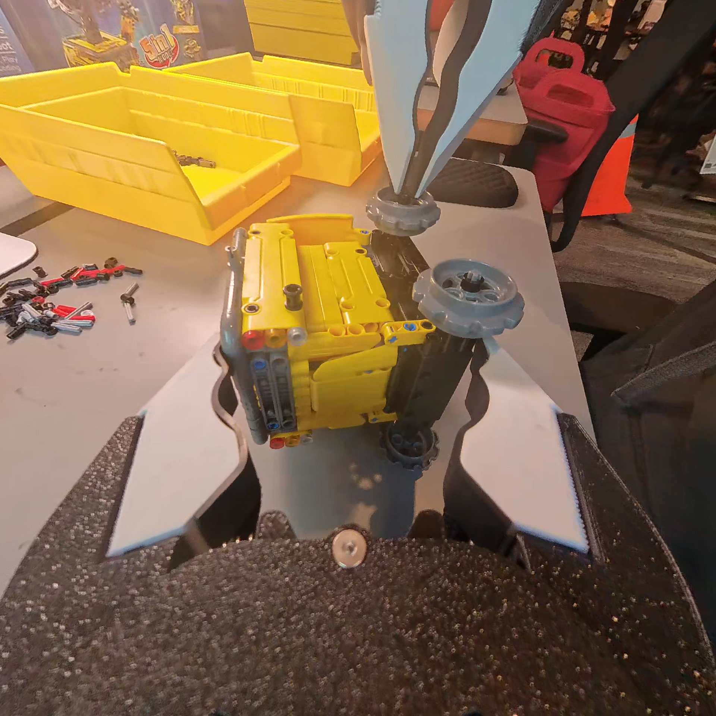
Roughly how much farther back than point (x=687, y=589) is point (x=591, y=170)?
66.8cm

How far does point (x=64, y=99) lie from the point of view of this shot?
38.3cm

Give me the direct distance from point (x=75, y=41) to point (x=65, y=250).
33.5cm

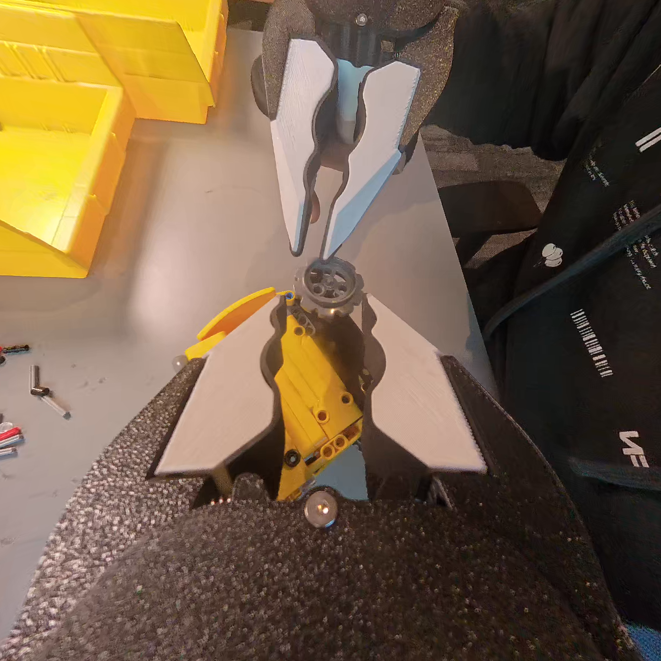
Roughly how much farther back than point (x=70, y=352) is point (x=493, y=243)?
100.8cm

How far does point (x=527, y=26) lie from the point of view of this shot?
24.0cm

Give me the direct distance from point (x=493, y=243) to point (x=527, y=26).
116.0cm

